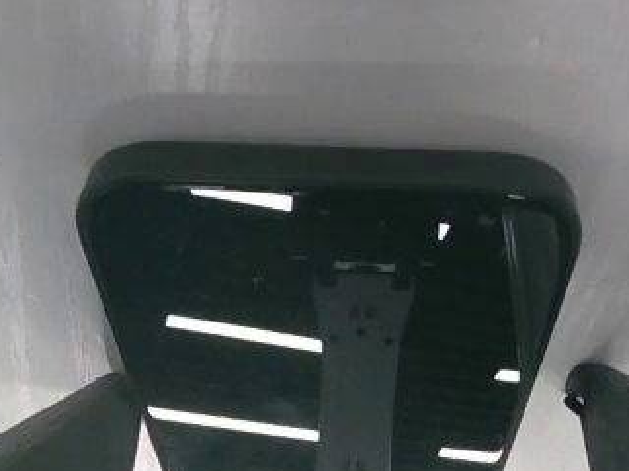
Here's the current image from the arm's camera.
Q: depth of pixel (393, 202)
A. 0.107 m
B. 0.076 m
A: A
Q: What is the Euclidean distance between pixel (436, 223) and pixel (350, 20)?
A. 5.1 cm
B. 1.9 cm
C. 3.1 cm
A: C
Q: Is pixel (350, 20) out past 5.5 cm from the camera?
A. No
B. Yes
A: B
